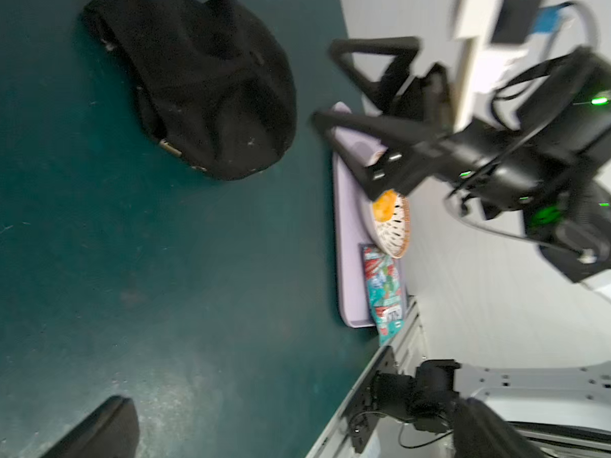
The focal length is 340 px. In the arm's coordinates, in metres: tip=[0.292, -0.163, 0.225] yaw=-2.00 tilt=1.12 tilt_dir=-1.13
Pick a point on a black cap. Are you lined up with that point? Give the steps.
Black cap: at (213, 75)
Where the gripper would land if it went straight down: (24, 370)
Gap right in the image ≈ 0.071 m
Gap up in the image ≈ 0.218 m
Image right, in the arm's axes = (cos(yaw), sin(yaw)) = (cos(-2.00), sin(-2.00)) = (-0.416, -0.909)
Image up, in the arm's axes = (-sin(yaw), cos(yaw)) = (0.909, -0.416)
Move = gap right × image right + gap up × image up = 0.071 × (-0.416, -0.909) + 0.218 × (0.909, -0.416) = (0.169, -0.155) m
Target = tip + move = (0.292, -0.163) + (0.169, -0.155) = (0.461, -0.318) m
Distance to move = √(0.169² + (-0.155)²) = 0.229 m
Lined up (within 0.02 m)? 0.229 ≥ 0.02, so no
